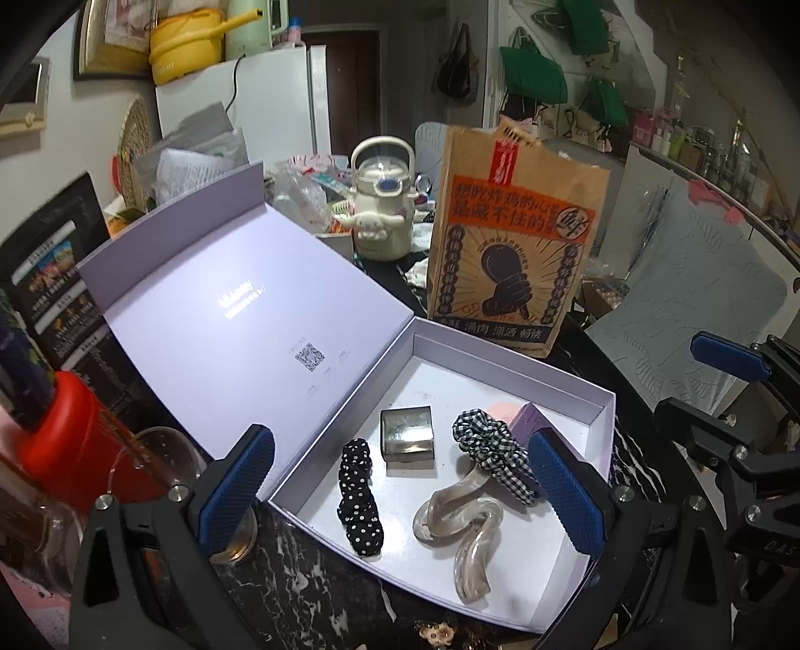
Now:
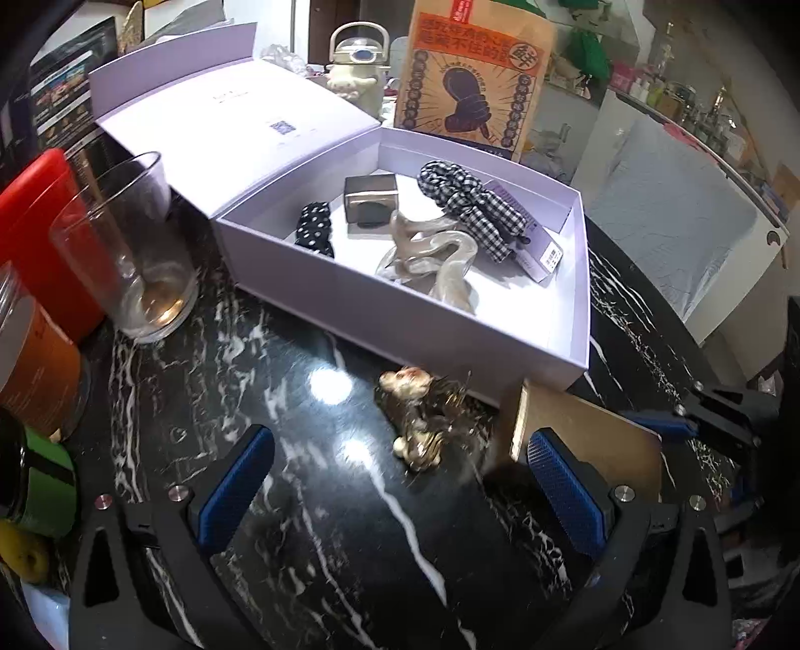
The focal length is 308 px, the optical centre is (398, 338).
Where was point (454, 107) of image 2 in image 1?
[492, 290]
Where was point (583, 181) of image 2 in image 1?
[611, 249]
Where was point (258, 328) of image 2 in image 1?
[317, 567]
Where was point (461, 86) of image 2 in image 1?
[501, 266]
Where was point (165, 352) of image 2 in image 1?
[238, 572]
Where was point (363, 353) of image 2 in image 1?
[406, 594]
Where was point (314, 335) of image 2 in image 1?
[365, 578]
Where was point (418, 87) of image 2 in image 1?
[453, 271]
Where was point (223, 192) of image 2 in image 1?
hidden
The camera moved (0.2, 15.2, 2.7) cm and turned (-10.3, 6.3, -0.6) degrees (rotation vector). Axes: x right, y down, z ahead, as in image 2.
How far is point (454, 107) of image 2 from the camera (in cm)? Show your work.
Match in image 1: (492, 290)
Lens distortion: too large to triangulate
Estimated depth ~ 25.9 cm
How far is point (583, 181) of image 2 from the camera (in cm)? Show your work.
Match in image 1: (611, 249)
Lens distortion: too large to triangulate
Estimated depth ~ 133.6 cm
